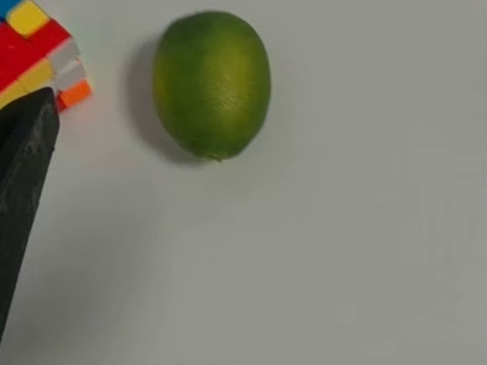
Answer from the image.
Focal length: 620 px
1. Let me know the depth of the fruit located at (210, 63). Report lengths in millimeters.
I'd estimate 319 mm.
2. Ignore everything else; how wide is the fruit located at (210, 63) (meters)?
That'd be about 0.062 m.
